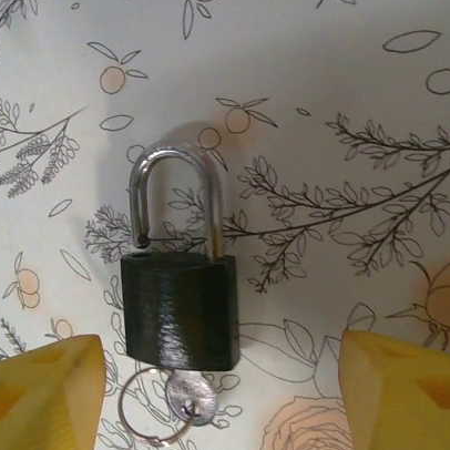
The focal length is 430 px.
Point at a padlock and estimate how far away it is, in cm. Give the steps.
Location: (181, 295)
Endpoints: (121, 260), (230, 255)
Span in pixels = sqrt((230 - 121)^2 + (260 - 255)^2) = 109 px
Physical span: about 2.9 cm
Depth = focal length * physical span / span in pixels = 430 * 2.9 / 109 = 11.4 cm
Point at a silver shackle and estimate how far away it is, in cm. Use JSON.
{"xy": [195, 156], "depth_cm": 11.3}
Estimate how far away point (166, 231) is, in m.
0.123
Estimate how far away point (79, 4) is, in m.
0.127
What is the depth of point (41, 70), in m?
0.134
